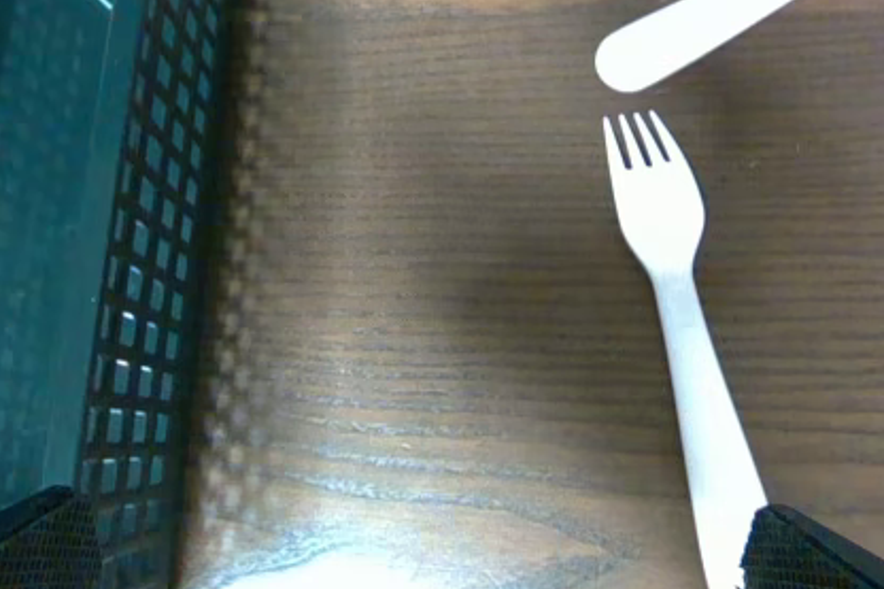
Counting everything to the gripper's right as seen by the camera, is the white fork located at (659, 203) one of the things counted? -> yes
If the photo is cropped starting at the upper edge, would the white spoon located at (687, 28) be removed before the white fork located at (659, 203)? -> yes
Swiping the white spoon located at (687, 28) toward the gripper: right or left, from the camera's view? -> left
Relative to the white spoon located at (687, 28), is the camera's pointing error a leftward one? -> yes
